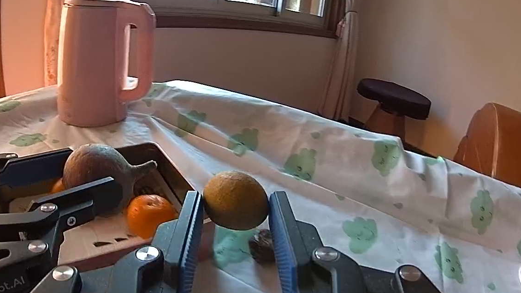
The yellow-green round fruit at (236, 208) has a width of 1.1 inches.
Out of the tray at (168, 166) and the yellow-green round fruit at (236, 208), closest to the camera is the yellow-green round fruit.
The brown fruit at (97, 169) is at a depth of 5.6 inches.
